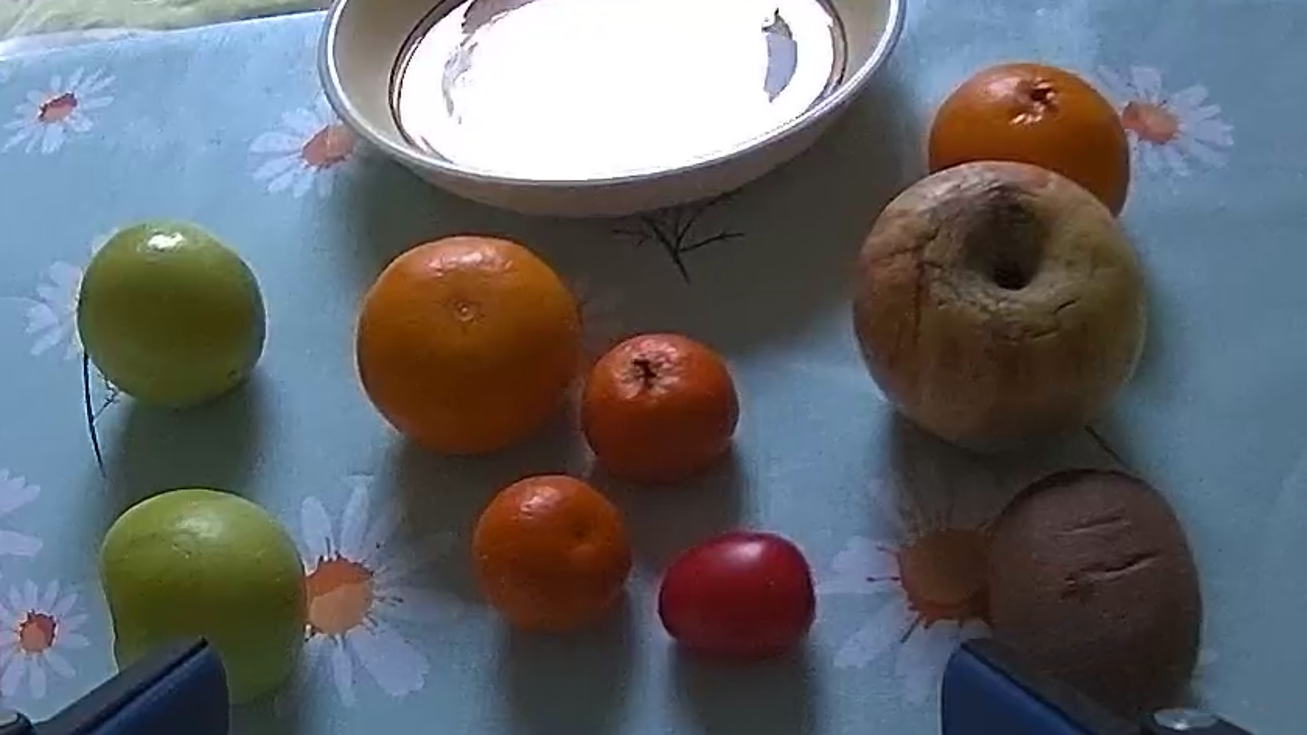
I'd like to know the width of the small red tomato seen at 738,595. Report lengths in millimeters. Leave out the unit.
34

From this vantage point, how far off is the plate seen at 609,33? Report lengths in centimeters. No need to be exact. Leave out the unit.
41

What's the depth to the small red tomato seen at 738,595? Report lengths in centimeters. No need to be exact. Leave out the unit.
25

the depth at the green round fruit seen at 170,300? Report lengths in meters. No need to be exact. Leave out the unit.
0.31

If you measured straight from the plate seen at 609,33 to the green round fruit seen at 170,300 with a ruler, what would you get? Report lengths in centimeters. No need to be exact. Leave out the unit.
19

